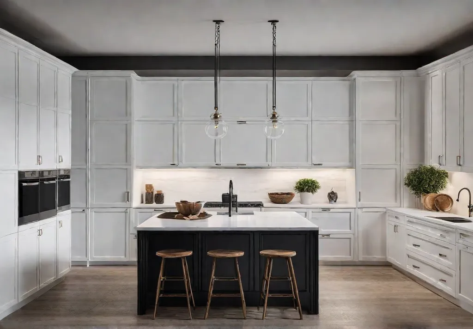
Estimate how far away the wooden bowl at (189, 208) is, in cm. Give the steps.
Edges: (175, 203), (204, 204)
Actual span ~ 30.5 cm
Span in pixels = sqrt((204 - 175)**2 + (204 - 203)**2) = 29 px
Focal length ~ 390 px
Depth = focal length * actual span / span in pixels = 390 * 30.5 / 29 = 410.2 cm
